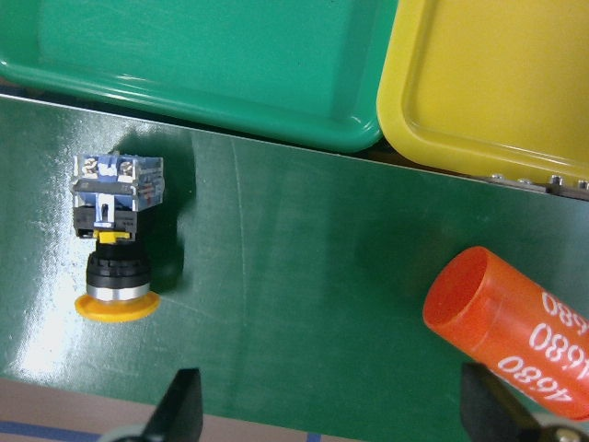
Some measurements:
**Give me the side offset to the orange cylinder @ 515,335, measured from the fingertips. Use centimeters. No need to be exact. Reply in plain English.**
Compared with the fingertips, the orange cylinder @ 515,335 sits off to the side by 8 cm right.

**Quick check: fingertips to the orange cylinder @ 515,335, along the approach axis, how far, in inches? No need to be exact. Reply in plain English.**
Measured along the approach axis, the fingertips are short of the orange cylinder @ 515,335 by 1 in.

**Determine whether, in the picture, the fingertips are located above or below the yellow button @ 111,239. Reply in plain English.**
The fingertips appear below the yellow button @ 111,239 in the picture.

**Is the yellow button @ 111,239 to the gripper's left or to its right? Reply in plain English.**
The yellow button @ 111,239 lies to the gripper's left.

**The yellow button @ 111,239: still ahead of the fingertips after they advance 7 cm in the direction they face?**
no

